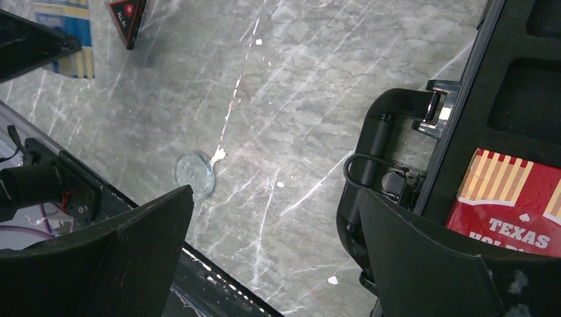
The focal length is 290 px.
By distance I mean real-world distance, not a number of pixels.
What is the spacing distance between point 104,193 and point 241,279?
0.825ft

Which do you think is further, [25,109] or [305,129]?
[25,109]

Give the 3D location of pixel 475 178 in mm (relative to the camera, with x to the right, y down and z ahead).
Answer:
(109, 12, 163)

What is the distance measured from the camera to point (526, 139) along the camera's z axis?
158 millimetres

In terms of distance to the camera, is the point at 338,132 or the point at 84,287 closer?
the point at 84,287

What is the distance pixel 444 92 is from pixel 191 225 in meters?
0.31

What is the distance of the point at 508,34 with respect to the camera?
15.6cm

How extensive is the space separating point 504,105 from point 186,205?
19.7 centimetres

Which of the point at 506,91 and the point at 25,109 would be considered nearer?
the point at 506,91

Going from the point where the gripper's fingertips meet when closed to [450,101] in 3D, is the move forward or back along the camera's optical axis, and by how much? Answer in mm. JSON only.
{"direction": "forward", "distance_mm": 24}

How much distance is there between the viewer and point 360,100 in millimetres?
246

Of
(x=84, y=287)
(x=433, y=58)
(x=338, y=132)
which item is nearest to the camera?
(x=84, y=287)

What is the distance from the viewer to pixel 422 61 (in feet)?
0.73

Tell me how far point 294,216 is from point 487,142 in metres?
0.18

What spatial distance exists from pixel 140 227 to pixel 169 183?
283 mm

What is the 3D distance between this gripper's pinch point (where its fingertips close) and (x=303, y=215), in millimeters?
143

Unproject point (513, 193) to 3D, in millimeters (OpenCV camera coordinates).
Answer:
(125, 20, 156)

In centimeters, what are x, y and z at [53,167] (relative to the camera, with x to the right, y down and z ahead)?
(-36.3, 1.6, 44.4)

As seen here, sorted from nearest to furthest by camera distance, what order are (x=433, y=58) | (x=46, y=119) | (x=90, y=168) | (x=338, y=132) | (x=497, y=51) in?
(x=497, y=51) < (x=433, y=58) < (x=338, y=132) < (x=90, y=168) < (x=46, y=119)

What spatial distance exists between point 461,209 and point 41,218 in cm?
64.3

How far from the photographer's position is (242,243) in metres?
0.32

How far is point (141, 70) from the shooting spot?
1.173ft

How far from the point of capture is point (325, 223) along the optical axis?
10.83 inches

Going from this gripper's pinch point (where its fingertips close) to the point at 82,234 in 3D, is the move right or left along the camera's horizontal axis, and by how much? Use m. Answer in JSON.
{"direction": "left", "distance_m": 0.055}

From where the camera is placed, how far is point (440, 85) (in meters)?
0.18

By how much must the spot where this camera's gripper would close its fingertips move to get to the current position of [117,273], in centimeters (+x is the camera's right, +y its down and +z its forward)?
(-4.4, 1.6, -6.5)

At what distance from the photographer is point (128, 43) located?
13.79 inches
